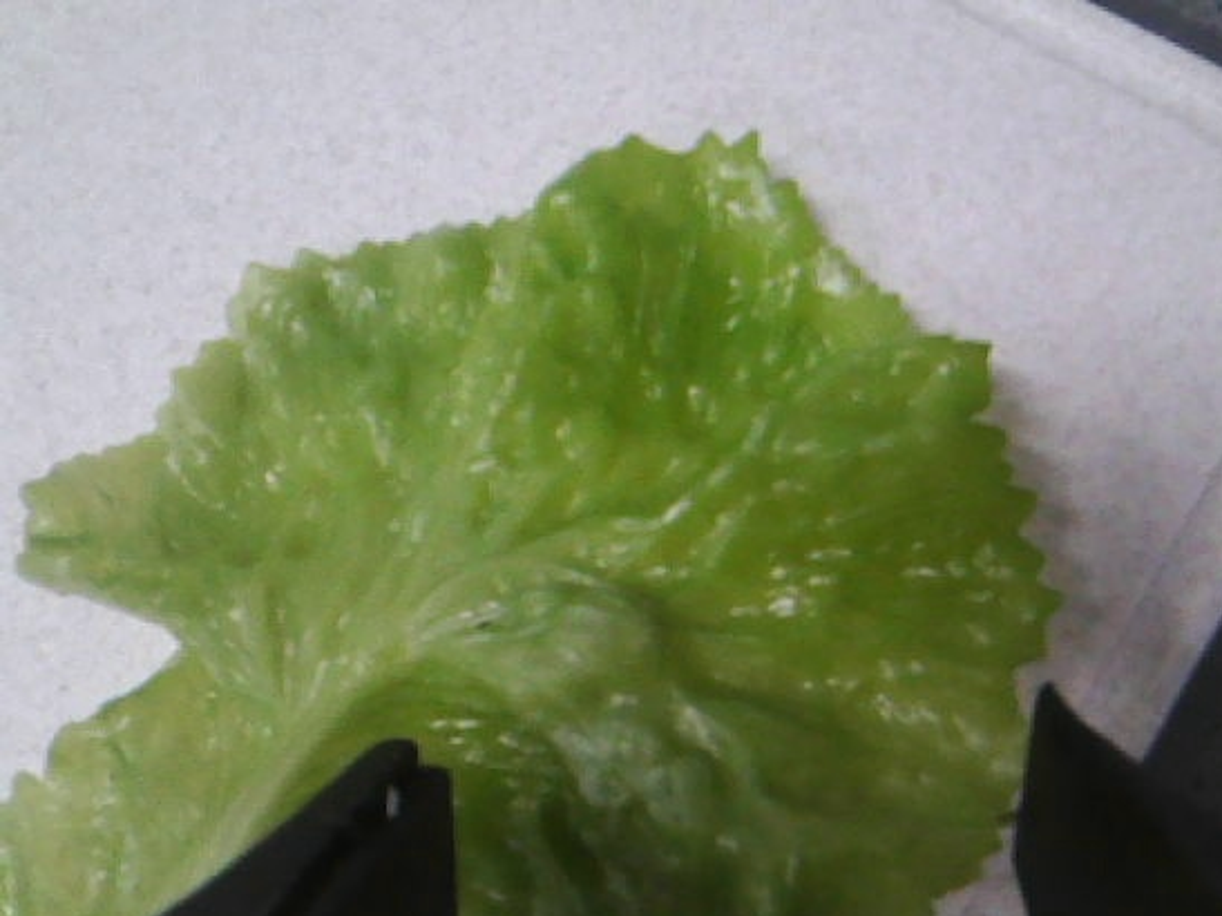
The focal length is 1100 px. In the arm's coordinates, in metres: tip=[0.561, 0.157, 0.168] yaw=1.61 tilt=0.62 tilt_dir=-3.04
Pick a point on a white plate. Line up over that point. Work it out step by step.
White plate: at (1075, 195)
Going straight down, the gripper lands at: (739, 811)
Gap right in the picture ≈ 0.050 m
Gap up in the picture ≈ 0.085 m
Picture right, in the arm's axes = (cos(yaw), sin(yaw)) = (cos(1.61), sin(1.61)) = (-0.039, 0.999)
Picture up, in the arm's axes = (-sin(yaw), cos(yaw)) = (-0.999, -0.039)
Move = gap right × picture right + gap up × picture up = 0.050 × (-0.039, 0.999) + 0.085 × (-0.999, -0.039) = (-0.087, 0.047) m
Target = tip + move = (0.561, 0.157) + (-0.087, 0.047) = (0.474, 0.204) m
Length of the move = √((-0.087)² + 0.047²) = 0.099 m
Lined up before the move (within 0.02 m)? 0.099 ≥ 0.02, so no
